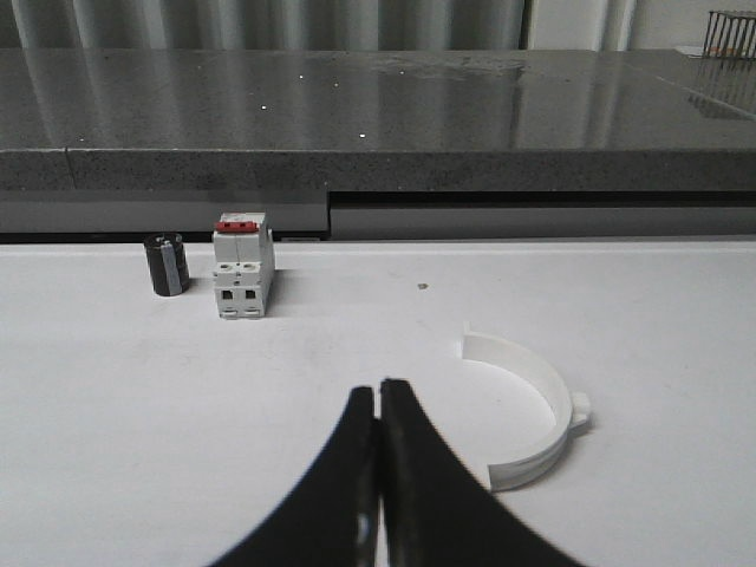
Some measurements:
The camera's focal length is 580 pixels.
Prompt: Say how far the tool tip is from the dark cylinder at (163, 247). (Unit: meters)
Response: Approx. 0.400 m.

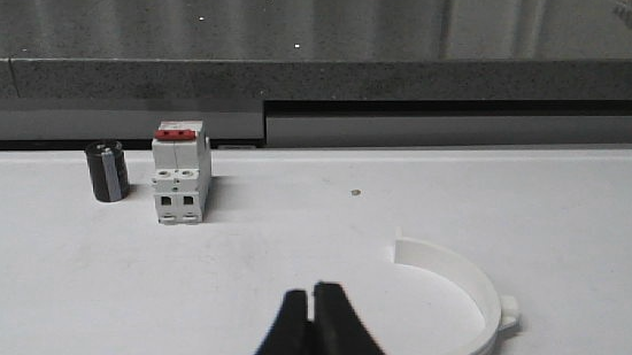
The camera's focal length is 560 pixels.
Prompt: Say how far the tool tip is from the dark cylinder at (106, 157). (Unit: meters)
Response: Approx. 0.401 m.

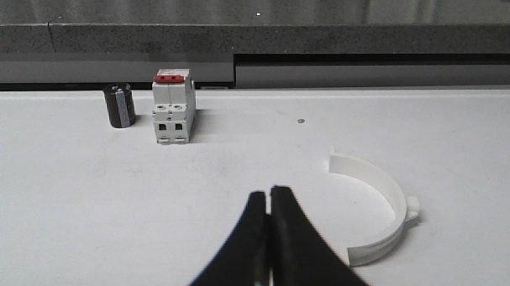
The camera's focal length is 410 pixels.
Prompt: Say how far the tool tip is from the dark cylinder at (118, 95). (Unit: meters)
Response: Approx. 0.401 m.

